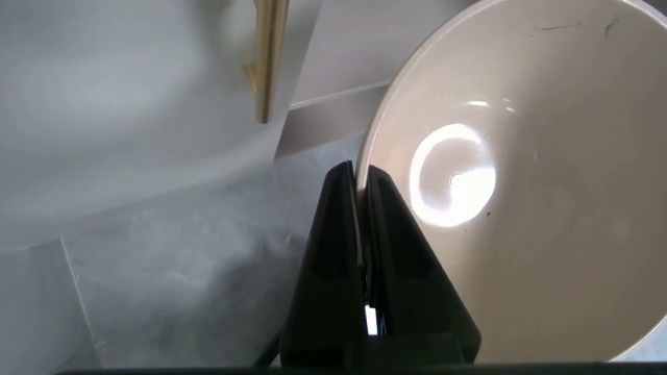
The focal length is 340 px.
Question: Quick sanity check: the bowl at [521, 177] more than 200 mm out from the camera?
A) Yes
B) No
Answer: B

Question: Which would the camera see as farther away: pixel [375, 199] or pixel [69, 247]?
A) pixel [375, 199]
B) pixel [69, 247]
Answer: B

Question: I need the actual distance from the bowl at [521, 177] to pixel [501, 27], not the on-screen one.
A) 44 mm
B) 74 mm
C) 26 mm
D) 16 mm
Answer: B

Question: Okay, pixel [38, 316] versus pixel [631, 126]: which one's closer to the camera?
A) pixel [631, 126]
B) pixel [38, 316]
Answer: A

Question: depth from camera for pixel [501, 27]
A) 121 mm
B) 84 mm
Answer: A

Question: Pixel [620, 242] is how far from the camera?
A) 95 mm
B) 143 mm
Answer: B

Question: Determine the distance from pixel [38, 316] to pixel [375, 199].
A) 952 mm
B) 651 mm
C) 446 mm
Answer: B

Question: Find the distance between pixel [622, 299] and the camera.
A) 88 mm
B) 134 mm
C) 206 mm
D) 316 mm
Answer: B

